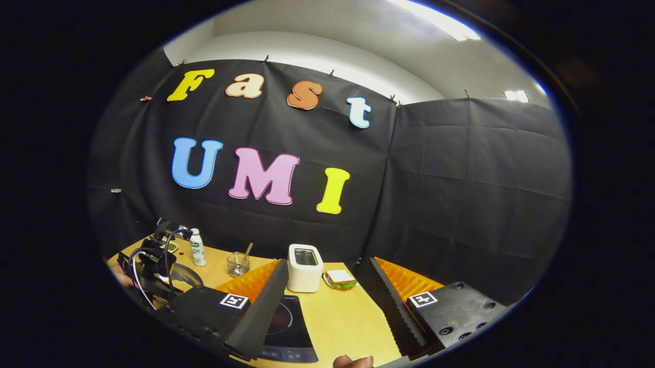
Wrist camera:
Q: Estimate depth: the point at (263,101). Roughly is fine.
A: approximately 85 centimeters
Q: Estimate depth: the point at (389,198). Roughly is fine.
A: approximately 111 centimeters
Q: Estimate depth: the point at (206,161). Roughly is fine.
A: approximately 76 centimeters
